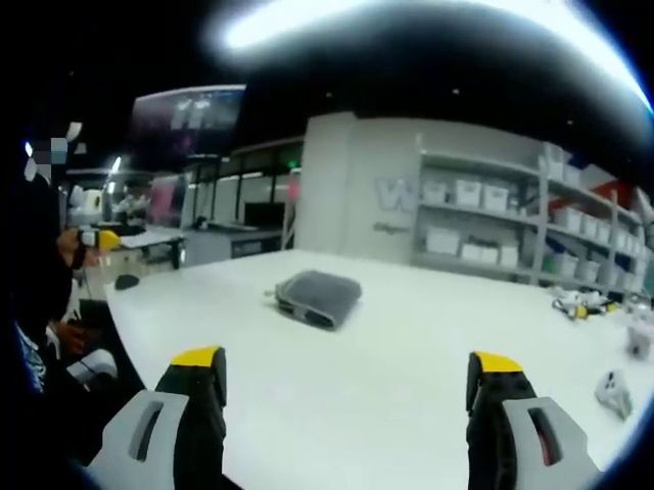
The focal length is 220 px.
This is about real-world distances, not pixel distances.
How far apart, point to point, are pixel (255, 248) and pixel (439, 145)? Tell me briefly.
The estimated distance from pixel (439, 145) to pixel (255, 248) is 284.7 cm.
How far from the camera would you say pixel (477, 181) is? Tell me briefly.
The z-distance from the camera to pixel (477, 181) is 230.3 cm.
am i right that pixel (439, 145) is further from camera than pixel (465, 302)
yes
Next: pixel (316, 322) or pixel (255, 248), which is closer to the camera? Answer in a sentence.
Pixel (316, 322) and pixel (255, 248) differ in depth, and the closer of them is pixel (316, 322).
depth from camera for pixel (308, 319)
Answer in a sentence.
The distance between the camera and pixel (308, 319) comes out to 44.2 cm.
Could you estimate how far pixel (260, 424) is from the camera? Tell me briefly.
Pixel (260, 424) is at a depth of 17.4 cm.
